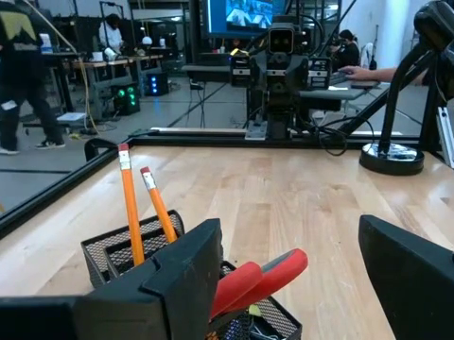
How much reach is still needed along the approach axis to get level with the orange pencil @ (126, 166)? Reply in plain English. Depth-wise, along the approach, the orange pencil @ (126, 166) lies in front of the fingers by 125mm.
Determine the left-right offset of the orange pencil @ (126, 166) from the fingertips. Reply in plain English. The arm's lateral step to align the jaws with the orange pencil @ (126, 166) is 113mm left.
